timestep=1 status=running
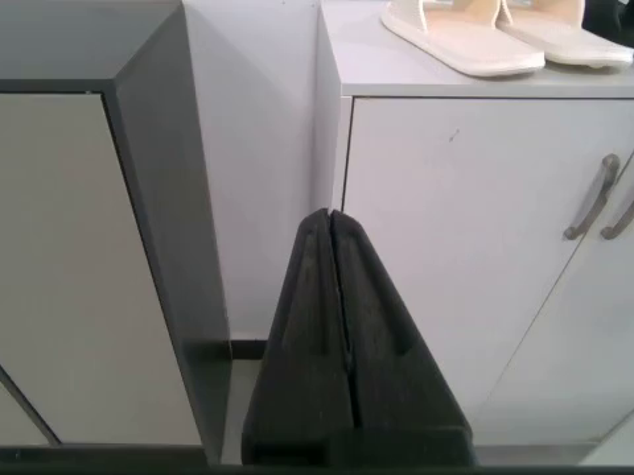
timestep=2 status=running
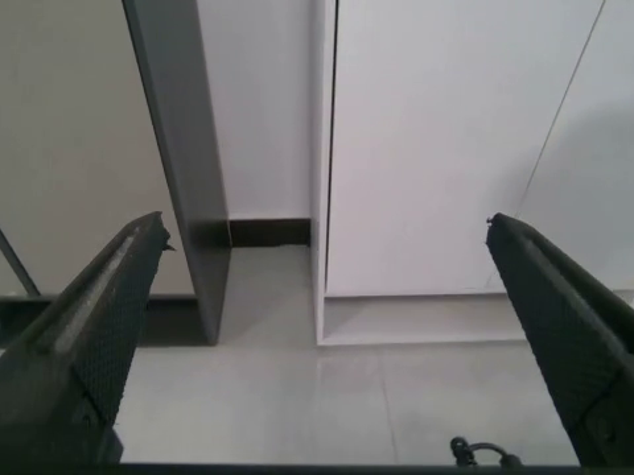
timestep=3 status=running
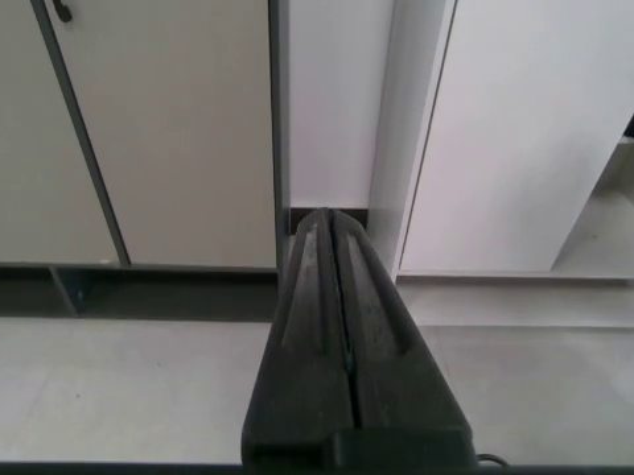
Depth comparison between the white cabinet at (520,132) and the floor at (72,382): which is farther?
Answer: the floor
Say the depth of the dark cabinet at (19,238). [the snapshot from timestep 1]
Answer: ~13.4 in
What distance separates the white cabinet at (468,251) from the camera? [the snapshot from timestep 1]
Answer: ~14.9 in
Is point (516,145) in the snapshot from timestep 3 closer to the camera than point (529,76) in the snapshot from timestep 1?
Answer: no
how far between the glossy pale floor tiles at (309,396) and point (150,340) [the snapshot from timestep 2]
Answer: ~9.6 in
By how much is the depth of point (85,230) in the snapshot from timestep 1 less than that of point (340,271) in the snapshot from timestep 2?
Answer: 7.4 in
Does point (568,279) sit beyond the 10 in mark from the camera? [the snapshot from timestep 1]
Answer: yes
